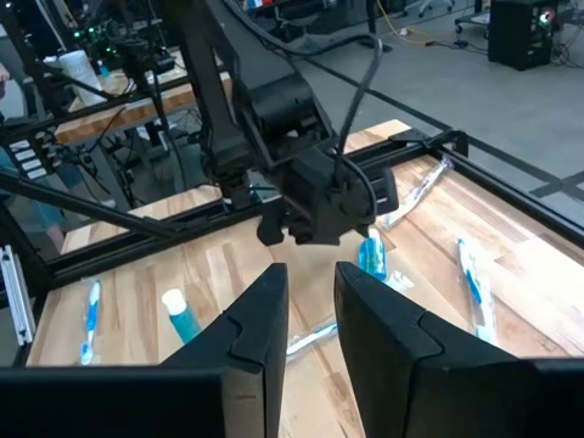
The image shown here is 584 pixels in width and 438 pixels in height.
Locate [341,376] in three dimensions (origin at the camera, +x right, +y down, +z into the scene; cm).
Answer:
(5.2, 16.7, 42.4)

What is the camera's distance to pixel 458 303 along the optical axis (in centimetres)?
46.9

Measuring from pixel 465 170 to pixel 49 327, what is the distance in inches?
27.73

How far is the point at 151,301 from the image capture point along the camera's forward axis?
1.922 ft

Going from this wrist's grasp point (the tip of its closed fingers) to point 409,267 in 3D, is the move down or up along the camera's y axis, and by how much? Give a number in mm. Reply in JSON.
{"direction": "down", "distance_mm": 46}

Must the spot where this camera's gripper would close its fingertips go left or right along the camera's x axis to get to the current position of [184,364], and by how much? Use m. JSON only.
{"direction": "left", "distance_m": 0.023}

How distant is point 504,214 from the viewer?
0.58 m

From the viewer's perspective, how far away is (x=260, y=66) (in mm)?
381

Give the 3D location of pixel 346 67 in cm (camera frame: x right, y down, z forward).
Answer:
(57.2, -161.3, 422.4)

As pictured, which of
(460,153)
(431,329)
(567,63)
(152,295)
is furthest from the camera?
(567,63)

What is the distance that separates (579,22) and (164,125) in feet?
10.31

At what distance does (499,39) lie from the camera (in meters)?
3.27

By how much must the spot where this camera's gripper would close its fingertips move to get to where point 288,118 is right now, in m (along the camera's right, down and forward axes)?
(-0.010, -0.114, 0.270)

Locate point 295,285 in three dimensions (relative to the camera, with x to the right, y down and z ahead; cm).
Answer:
(0.4, 9.1, 55.0)

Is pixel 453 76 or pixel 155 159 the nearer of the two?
pixel 155 159

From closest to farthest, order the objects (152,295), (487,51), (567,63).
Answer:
(152,295) → (567,63) → (487,51)

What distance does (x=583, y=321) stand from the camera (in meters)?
0.42

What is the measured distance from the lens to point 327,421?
389 mm

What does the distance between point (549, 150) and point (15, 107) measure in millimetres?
2642

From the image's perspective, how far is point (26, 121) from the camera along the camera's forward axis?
157.0cm

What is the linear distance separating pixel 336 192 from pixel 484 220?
319mm

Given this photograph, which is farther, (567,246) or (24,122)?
(24,122)

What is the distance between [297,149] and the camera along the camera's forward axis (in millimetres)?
390

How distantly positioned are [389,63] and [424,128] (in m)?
1.60

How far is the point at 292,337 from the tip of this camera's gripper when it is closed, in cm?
39.0

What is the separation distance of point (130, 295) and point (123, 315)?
0.04 metres

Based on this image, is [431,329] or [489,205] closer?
[431,329]
